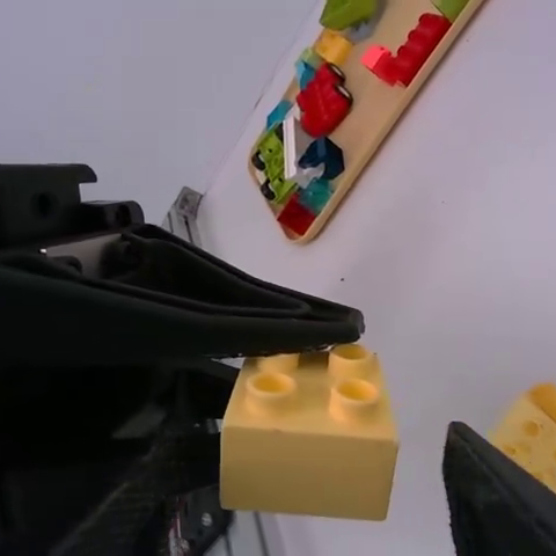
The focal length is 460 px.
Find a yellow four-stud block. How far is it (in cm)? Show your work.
Pixel: (307, 473)
Edge pixels: (223, 422), (396, 434)
Size in pixels = sqrt((396 - 223)**2 + (434 - 422)**2) = 173 px
Physical size ~ 3.2 cm
Depth = focal length * physical size / size in pixels = 460 * 3.2 / 173 = 8.5 cm
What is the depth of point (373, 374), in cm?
9.8
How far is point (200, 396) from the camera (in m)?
0.141
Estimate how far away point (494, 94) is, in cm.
35.0
